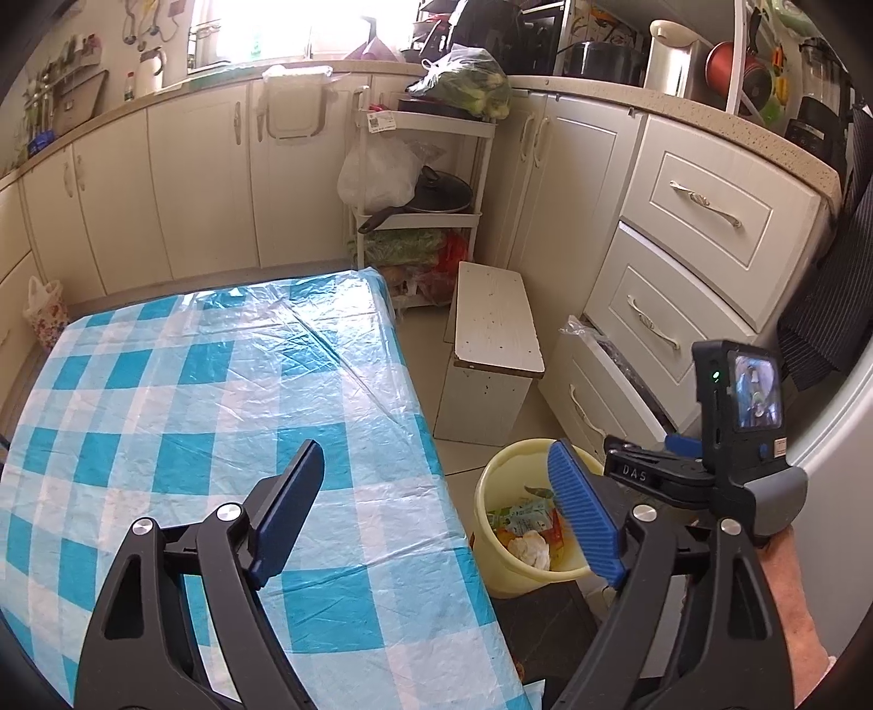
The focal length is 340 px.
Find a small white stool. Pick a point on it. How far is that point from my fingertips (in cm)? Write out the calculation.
Where the fingertips would meet: pixel (433, 442), depth ≈ 13.1 cm
Small white stool: pixel (495, 363), depth ≈ 58.3 cm
Ahead = object depth - fingertip depth = 58.3 - 13.1 = 45.2 cm
Right of the fingertips ≈ 10.8 cm
Down from the fingertips ≈ -2.0 cm
Straight-line distance = √(ahead² + right² + down²) = √(45.2² + 10.8² + (-2.0)²) = 46.5 cm
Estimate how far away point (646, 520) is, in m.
0.066
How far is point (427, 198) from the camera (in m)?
0.873
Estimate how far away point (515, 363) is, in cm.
59.0
